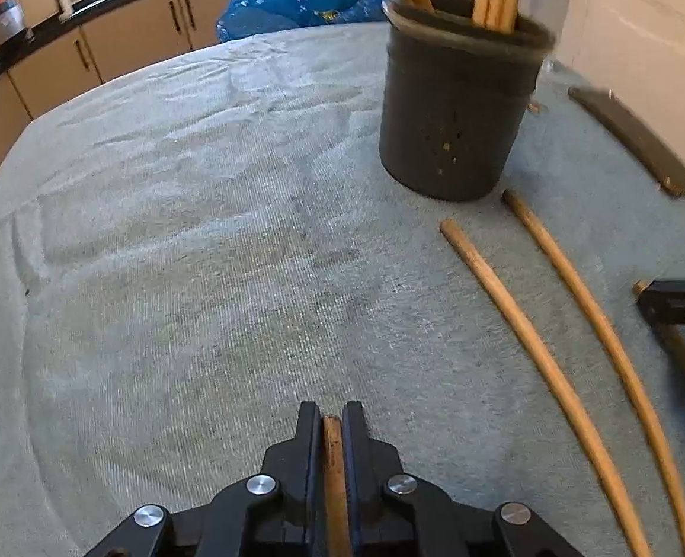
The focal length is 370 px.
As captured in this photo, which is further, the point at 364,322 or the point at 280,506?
the point at 364,322

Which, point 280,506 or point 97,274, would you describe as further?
point 97,274

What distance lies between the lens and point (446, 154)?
16.7 cm

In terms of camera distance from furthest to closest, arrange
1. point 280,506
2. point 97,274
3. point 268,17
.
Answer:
point 268,17
point 97,274
point 280,506

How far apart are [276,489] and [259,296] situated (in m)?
0.099

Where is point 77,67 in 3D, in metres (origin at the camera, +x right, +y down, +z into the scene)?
(-0.951, -0.817, 0.907)

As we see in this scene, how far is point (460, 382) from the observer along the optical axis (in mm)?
132

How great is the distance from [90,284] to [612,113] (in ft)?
1.518

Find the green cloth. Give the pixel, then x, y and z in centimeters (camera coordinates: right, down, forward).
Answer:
(167,278), at (-8.4, -0.1, 16.1)

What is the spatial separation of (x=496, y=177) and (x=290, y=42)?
0.964ft

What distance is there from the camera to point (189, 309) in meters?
0.151

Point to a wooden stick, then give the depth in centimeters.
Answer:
(341, 545), 9.8 centimeters

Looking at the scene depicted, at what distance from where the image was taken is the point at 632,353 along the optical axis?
137 millimetres

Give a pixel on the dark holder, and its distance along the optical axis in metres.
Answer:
(454,119), 0.150 metres

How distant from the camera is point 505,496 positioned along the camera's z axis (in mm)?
106

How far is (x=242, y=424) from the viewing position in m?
0.123

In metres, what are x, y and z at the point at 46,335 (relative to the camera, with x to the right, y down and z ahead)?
(-0.155, 0.025, 0.143)

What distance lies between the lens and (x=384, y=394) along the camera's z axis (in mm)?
130

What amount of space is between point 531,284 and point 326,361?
0.343 feet

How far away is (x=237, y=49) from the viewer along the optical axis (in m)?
0.339
